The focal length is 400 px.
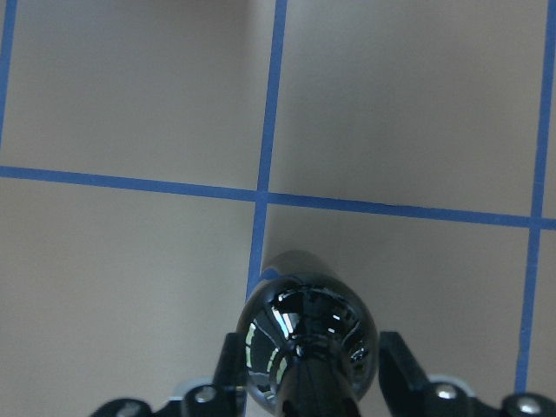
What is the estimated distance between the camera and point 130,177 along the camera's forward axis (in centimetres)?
35.1

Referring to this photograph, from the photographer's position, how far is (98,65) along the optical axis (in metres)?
0.353

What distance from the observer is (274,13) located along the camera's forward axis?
354 millimetres

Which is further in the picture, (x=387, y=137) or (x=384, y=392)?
(x=387, y=137)

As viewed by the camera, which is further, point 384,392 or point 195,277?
point 195,277

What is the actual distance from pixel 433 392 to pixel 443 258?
0.855ft

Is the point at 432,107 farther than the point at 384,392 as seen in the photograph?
Yes

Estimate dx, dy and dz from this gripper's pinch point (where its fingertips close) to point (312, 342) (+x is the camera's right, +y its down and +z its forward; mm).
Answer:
(1, -2, 8)

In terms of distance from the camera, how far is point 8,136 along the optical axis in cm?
35.2

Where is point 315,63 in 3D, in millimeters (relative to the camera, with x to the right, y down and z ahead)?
(30, -126, 353)

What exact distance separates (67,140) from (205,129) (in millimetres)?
121

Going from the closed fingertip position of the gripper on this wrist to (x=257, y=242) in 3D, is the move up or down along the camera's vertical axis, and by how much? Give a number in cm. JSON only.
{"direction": "up", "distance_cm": 2.8}

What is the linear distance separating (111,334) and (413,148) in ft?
1.017

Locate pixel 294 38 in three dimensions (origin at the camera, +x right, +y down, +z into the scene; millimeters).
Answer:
(11, -149, 353)

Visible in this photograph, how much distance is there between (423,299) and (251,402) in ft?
0.573

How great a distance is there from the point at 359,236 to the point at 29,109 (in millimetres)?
311

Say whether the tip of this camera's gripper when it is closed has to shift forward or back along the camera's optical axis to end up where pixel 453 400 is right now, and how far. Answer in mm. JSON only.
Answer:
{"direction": "back", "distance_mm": 53}

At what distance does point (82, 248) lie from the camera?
0.351 metres

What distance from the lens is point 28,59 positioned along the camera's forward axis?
0.353m

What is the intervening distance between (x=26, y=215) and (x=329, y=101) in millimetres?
284

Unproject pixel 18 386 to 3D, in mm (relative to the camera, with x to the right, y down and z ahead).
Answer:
(-230, 156, 349)

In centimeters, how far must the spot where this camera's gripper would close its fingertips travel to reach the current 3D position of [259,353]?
3.2

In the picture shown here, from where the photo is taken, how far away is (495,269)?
0.351m

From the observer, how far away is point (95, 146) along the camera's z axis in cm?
35.2

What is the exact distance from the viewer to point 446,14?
0.354 meters
